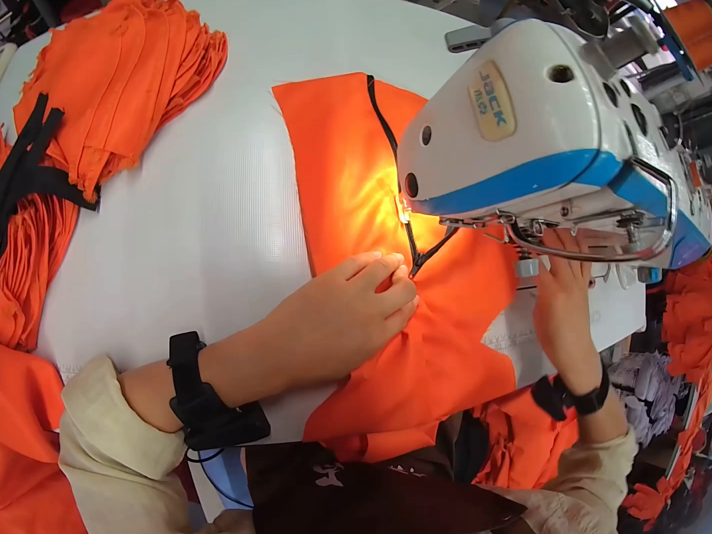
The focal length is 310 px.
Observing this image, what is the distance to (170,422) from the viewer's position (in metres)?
0.163

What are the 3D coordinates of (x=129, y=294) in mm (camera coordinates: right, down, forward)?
(-193, 23, 210)

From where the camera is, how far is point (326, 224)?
0.245 meters

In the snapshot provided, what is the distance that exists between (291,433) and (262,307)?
0.120 metres

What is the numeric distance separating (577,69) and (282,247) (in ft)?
0.798

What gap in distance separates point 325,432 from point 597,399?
0.939 ft

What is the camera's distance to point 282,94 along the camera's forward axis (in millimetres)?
260

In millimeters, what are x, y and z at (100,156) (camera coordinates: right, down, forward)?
(-208, -93, 176)

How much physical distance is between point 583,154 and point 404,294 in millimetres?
165

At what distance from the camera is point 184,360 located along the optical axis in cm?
18.0

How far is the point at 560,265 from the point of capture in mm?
247

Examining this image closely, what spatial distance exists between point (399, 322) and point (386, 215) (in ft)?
0.325

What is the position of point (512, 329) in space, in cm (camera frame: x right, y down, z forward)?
(18.9, 7.4, 33.0)

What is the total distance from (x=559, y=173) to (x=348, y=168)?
0.621 feet

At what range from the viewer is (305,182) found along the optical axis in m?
0.255

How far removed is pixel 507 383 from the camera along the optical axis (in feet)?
1.016

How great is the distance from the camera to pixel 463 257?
0.982ft

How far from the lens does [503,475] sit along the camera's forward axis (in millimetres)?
524
